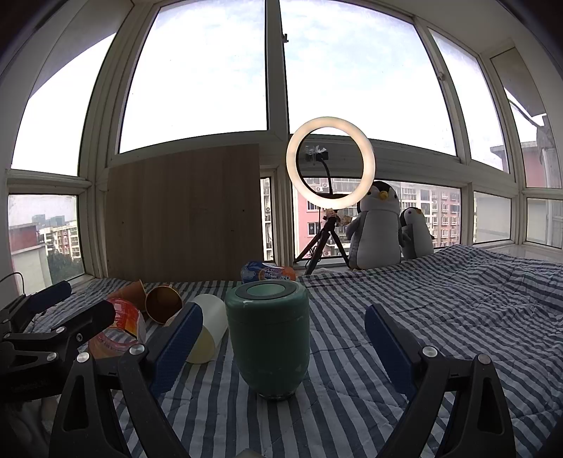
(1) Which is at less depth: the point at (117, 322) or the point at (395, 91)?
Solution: The point at (117, 322) is closest.
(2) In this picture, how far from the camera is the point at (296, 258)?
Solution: The depth is 73 cm.
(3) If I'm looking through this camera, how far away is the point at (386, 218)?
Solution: Roughly 62 cm from the viewpoint.
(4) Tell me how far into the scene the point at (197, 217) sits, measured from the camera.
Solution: It's roughly 59 cm from the lens.
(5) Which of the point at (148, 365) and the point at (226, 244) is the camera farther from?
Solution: I think the point at (226, 244).
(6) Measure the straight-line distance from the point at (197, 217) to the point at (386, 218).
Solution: Around 58 cm, point to point.
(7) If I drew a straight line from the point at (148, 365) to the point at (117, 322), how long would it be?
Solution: Looks like 20 cm.
